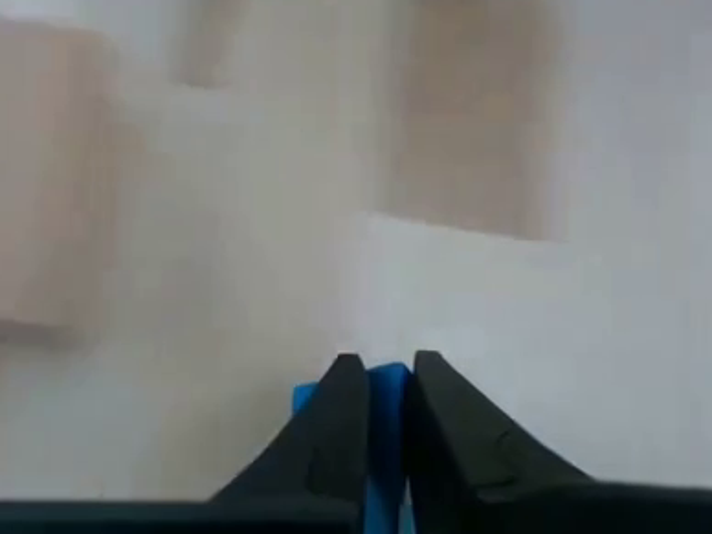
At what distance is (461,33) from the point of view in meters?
0.156

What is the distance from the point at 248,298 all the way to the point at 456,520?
80 millimetres

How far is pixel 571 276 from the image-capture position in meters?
0.143

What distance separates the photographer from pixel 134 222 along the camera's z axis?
13.4cm

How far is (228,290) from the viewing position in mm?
132

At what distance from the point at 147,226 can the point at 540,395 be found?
96 millimetres

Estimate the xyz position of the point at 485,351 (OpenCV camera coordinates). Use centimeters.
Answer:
(2.9, 1.9, 13.6)

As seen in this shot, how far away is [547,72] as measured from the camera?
0.156m

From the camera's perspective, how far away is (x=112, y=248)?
13.1cm

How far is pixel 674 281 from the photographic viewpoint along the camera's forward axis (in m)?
0.146

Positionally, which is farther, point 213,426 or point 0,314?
point 213,426

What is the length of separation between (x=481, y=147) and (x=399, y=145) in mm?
20

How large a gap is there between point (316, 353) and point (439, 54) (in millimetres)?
82

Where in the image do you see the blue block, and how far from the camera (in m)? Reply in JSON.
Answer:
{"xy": [386, 384], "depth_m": 0.093}

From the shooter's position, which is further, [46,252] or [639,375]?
[639,375]

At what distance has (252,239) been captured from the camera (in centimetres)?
13.6

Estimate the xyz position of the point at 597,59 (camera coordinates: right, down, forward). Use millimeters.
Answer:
(62, -54, 159)
